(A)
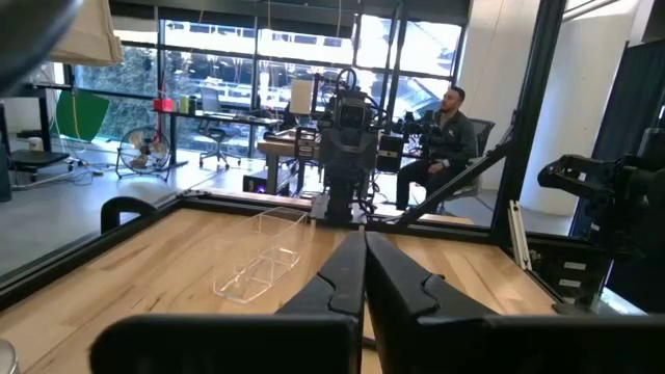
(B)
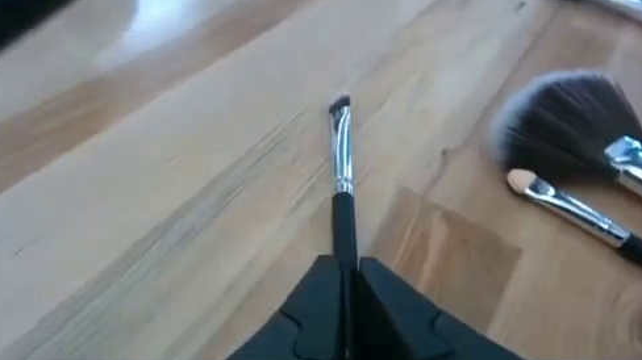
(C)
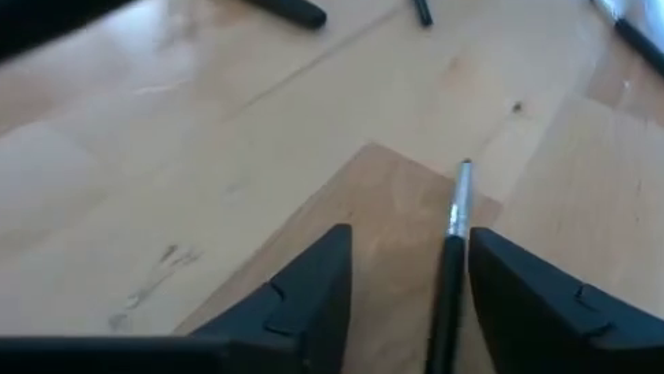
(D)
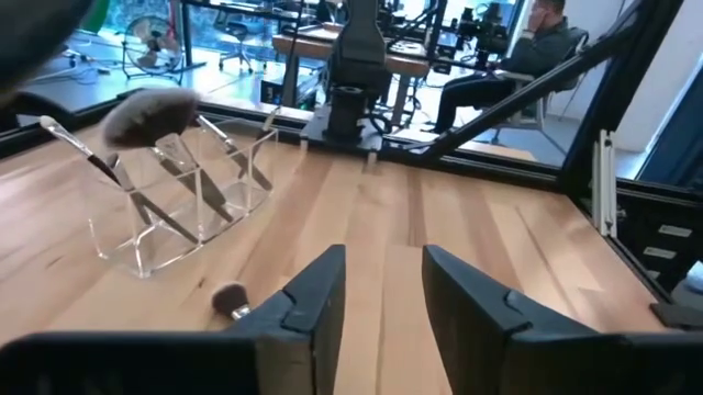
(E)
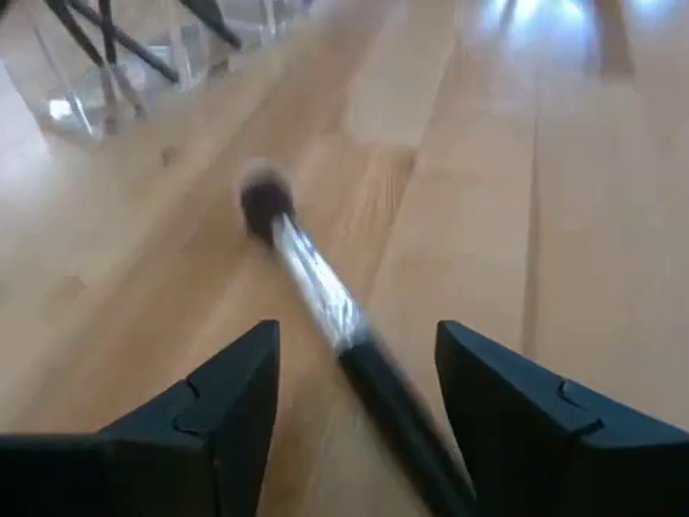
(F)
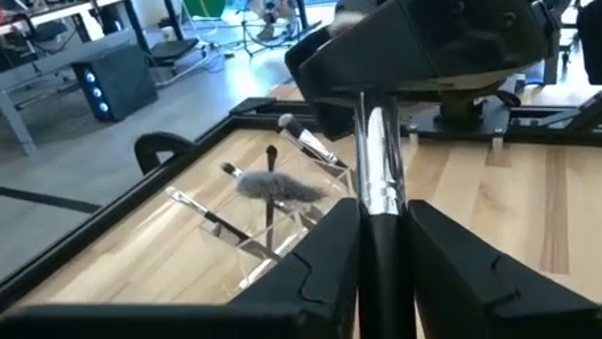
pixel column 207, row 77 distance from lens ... 4.10 m
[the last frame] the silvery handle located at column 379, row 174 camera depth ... 0.11 m
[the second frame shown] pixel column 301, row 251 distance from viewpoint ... 0.10 m
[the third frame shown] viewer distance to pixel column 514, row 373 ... 0.08 m
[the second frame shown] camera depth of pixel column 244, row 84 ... 0.14 m
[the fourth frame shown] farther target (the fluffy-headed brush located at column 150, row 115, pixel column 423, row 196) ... pixel column 423, row 196
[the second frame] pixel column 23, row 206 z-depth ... 0.10 m
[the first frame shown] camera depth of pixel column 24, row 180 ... 3.35 m
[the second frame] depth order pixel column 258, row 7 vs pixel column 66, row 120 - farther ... pixel column 258, row 7
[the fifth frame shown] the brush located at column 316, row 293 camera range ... 0.14 m
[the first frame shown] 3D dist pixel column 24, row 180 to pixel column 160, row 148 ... 1.34 m
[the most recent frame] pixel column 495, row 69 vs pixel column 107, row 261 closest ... pixel column 495, row 69
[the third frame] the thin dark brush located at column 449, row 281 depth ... 0.10 m
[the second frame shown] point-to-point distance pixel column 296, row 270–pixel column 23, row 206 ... 0.07 m
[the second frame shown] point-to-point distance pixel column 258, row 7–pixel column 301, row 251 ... 0.11 m
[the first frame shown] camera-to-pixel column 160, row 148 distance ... 4.20 m
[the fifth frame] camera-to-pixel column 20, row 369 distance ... 0.13 m
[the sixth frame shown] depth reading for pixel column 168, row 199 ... 0.59 m
